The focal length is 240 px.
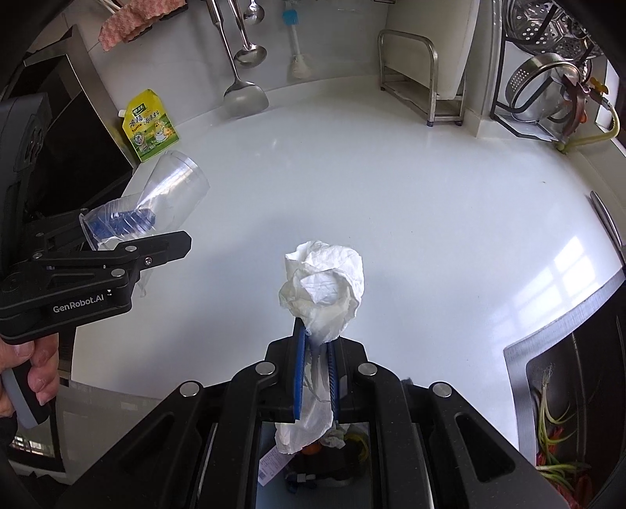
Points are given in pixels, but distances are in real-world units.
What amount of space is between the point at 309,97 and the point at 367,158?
0.311 meters

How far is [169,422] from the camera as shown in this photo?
1.90 inches

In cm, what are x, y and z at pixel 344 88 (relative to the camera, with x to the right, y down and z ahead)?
(7.3, -42.8, 45.8)

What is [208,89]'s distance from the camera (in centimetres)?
41.2

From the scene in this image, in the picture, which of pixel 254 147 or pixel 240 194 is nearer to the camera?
pixel 240 194

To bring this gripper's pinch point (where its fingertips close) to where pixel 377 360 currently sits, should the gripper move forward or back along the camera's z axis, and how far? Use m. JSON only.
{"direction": "forward", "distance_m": 0.050}

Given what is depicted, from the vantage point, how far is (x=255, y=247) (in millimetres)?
257

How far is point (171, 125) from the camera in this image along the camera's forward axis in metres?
0.451

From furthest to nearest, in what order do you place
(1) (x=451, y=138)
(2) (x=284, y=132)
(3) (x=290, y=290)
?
(2) (x=284, y=132)
(1) (x=451, y=138)
(3) (x=290, y=290)

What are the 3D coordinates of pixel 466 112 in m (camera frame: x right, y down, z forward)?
(0.280, -0.285, 0.306)

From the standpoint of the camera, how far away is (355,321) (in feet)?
0.653

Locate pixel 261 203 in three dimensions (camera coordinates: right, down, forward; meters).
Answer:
(-0.067, -0.081, 0.292)

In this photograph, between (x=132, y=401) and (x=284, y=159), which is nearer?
(x=132, y=401)

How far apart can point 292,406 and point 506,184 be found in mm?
377

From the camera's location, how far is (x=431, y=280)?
20.5cm

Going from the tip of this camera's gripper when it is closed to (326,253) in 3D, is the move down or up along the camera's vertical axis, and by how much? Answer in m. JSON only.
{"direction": "up", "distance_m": 0.043}

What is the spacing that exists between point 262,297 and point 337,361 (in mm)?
155

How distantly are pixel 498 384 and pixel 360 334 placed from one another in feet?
0.452

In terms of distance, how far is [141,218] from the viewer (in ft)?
0.391

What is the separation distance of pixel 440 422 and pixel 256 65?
58.9cm

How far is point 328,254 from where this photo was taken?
0.121 m

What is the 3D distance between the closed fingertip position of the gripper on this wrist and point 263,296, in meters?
0.109

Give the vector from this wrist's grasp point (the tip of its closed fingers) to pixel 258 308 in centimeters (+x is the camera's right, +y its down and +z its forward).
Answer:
(-5.3, 0.3, 9.0)

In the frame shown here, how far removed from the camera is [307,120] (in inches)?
15.69

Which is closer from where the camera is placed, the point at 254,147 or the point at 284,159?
the point at 284,159

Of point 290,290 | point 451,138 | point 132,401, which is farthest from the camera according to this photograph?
point 451,138

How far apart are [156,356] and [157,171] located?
0.192 meters
